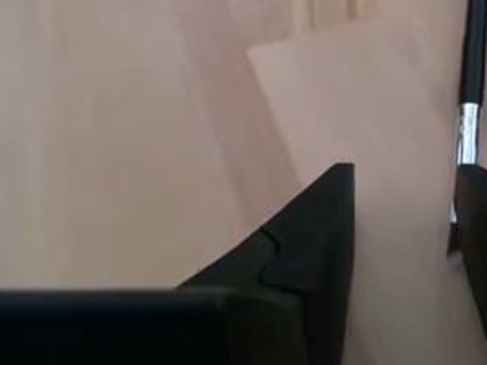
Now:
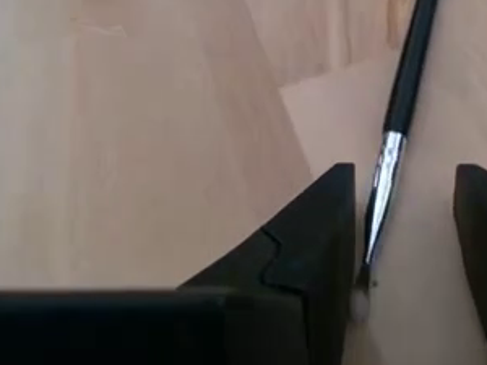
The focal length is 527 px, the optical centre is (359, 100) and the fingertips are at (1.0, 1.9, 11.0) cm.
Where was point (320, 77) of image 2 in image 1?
[286, 41]
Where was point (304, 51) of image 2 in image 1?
[271, 21]
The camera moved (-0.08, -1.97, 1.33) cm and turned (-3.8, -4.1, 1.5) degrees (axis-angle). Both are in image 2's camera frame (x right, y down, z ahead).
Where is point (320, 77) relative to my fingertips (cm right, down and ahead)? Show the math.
Same point in image 1: (286, 41)
Lens distortion: small
Corrected for the turn = (286, 41) rotated by (3.8, 4.1, -1.5) degrees = (322, 7)
Shift in y = 7 - 77 = -70 px
Pixels from centre = 7 - 100 = -93 px
Depth = (focal length * move down - pixels from centre * move ahead) / shift = (527 * (-1.97) - (-93) * 1.33) / (-70) = (-1038.19 - (-123.69)) / (-70) = -914.5 / (-70) = 13.1 cm
Right of the camera = (x - centre x) * depth / focal length = (320 - 359) * 13.1 / 527 = -1.0 cm
Down from the camera = (y - centre y) * depth / focal length = (77 - 100) * 13.1 / 527 = -0.6 cm
Offset = (right, down, depth) - fingertips = (-1.0, -0.6, 13.1) - (1.0, 1.9, 11.0) = (-2.0, -2.5, 2.1) cm
Is that point where the fingertips would close? no
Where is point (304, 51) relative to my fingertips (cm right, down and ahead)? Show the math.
Same point in image 1: (271, 21)
Lens distortion: small
Corrected for the turn = (271, 21) rotated by (3.8, 4.1, -1.5) degrees = (306, -12)
Shift in y = -12 - 51 = -63 px
Pixels from centre = -12 - 100 = -112 px
Depth = (focal length * move down - pixels from centre * move ahead) / shift = (527 * (-1.97) - (-112) * 1.33) / (-63) = (-1038.19 - (-148.96)) / (-63) = -889.23 / (-63) = 14.1 cm
Right of the camera = (x - centre x) * depth / focal length = (304 - 359) * 14.1 / 527 = -1.5 cm
Down from the camera = (y - centre y) * depth / focal length = (51 - 100) * 14.1 / 527 = -1.3 cm
Offset = (right, down, depth) - fingertips = (-1.5, -1.3, 14.1) - (1.0, 1.9, 11.0) = (-2.5, -3.2, 3.1) cm
Is that point where the fingertips would close? no
